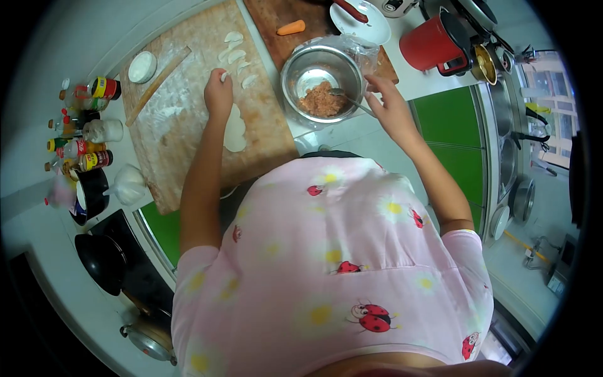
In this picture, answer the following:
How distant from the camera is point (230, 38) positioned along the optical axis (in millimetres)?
399

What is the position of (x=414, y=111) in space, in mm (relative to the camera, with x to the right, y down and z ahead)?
(885, -484, 1110)

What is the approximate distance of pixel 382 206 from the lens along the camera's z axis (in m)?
0.240

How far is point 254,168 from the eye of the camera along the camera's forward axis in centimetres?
50.7

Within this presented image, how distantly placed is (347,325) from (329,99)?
0.446 metres

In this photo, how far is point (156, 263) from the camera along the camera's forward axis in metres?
0.563

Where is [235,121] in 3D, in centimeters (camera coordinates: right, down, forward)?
(-14.6, -15.3, 47.9)

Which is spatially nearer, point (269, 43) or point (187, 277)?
point (187, 277)

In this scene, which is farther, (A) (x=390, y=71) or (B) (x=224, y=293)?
(A) (x=390, y=71)

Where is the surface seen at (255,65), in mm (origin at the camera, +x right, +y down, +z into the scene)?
(-94, -307, 447)

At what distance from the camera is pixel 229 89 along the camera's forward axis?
375mm

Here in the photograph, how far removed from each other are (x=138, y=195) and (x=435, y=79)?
1.097 m

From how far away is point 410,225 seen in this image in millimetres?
217

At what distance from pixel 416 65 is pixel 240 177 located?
682 mm

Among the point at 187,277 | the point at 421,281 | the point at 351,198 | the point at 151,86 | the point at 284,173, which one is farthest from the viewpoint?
the point at 151,86

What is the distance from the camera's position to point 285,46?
1.408 ft

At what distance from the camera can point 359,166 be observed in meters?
0.340

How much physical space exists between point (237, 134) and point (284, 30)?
0.316m

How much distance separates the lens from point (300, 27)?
400 mm

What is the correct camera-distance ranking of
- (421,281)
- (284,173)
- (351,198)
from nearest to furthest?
1. (421,281)
2. (351,198)
3. (284,173)

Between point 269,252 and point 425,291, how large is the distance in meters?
0.182

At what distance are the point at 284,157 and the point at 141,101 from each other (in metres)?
0.475
